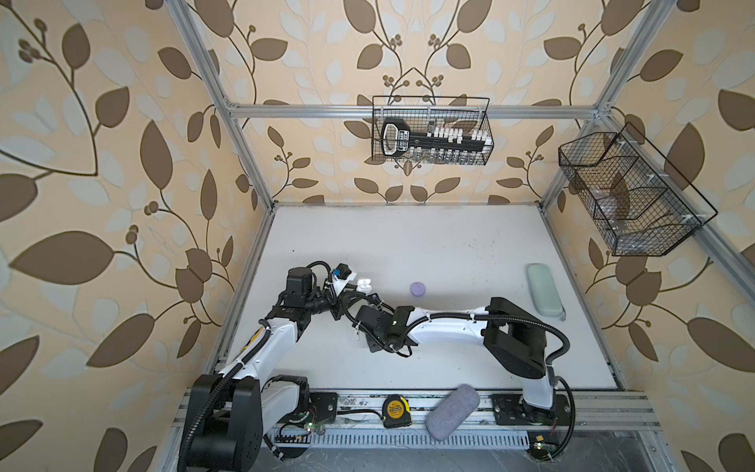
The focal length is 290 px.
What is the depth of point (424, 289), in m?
0.966
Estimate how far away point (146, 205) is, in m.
0.657
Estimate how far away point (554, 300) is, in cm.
92.1
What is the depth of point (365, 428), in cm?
72.7
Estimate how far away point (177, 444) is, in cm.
70.7
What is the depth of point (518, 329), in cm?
51.3
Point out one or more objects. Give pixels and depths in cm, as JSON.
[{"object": "grey fabric glasses case", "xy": [454, 411], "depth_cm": 71.5}, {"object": "aluminium frame", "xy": [286, 410], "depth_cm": 60.4}, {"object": "yellow black tape measure", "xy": [396, 410], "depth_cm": 72.4}]
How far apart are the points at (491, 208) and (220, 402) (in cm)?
110.4
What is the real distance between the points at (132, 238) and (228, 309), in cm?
44.1
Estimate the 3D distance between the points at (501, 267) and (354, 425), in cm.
68.0
